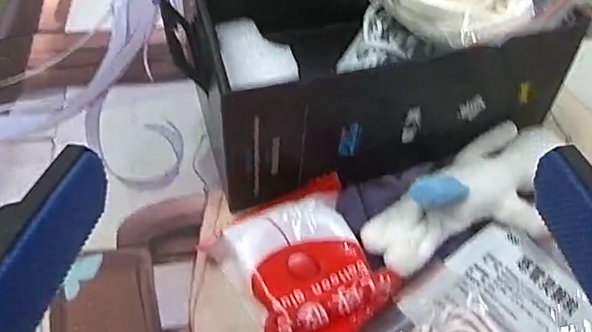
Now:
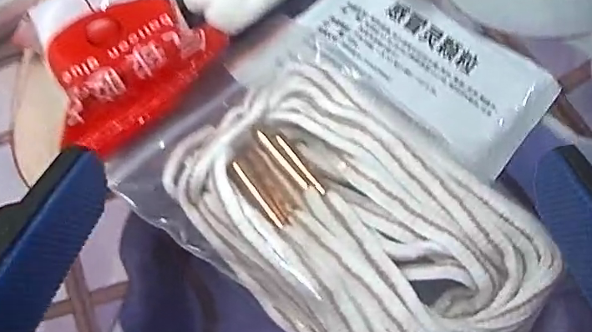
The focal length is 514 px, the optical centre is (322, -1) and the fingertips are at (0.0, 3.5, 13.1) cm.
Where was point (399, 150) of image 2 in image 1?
out of view
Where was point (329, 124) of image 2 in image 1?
out of view
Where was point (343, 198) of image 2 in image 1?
out of view
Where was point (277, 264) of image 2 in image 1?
out of view
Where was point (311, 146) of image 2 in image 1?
out of view
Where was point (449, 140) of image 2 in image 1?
out of view
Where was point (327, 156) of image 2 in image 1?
out of view
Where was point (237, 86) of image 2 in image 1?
[406, 320]
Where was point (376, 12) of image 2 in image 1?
[509, 263]
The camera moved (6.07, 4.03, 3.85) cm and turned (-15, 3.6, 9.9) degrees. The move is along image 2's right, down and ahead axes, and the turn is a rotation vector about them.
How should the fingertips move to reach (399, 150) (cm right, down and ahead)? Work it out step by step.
Match in image 1: out of view, so can't triangulate
Estimated depth ~ 12.5 cm
Right of the camera = (x - centre x) * depth / focal length = (399 - 322) * 12.5 / 514 = 1.9 cm
Down from the camera = (y - centre y) * depth / focal length = (150 - (-1)) * 12.5 / 514 = 3.7 cm
Offset = (right, down, depth) - fingertips = (1.9, 3.7, 12.5) - (0.0, 3.5, 13.1) = (1.9, 0.2, -0.6) cm
Between the fingers? yes
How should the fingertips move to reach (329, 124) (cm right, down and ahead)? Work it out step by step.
Match in image 1: out of view, so can't triangulate
Estimated depth ~ 13.1 cm
Right of the camera = (x - centre x) * depth / focal length = (329 - 322) * 13.1 / 514 = 0.2 cm
Down from the camera = (y - centre y) * depth / focal length = (124 - (-1)) * 13.1 / 514 = 3.2 cm
Offset = (right, down, depth) - fingertips = (0.2, 3.2, 13.1) - (0.0, 3.5, 13.1) = (0.2, -0.3, 0.0) cm
Between the fingers? yes
